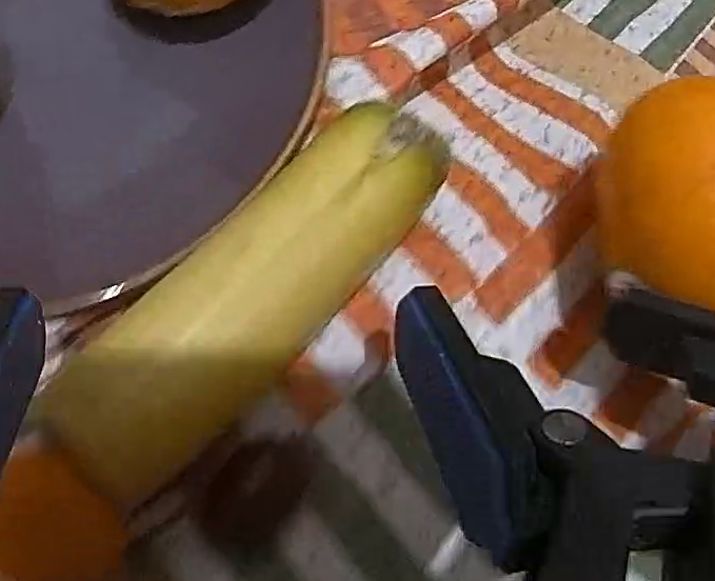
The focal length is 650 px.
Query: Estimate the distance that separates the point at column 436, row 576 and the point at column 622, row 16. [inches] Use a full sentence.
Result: The point at column 436, row 576 and the point at column 622, row 16 are 8.2 inches apart.
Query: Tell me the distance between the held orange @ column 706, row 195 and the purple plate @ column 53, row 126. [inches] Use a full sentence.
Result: The estimated distance from the purple plate @ column 53, row 126 to the held orange @ column 706, row 195 is 6.7 inches.
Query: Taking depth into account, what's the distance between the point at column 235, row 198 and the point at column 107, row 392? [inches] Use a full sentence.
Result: A string stretched from the point at column 235, row 198 to the point at column 107, row 392 would measure 2.5 inches.
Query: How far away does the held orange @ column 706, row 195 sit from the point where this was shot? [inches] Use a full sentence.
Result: The z-distance from the camera to the held orange @ column 706, row 195 is 4.8 inches.
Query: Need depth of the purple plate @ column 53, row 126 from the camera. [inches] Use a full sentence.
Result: Along the camera's viewing axis, the purple plate @ column 53, row 126 is 6.6 inches out.
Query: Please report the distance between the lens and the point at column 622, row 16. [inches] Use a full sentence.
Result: The distance from the camera to the point at column 622, row 16 is 9.0 inches.
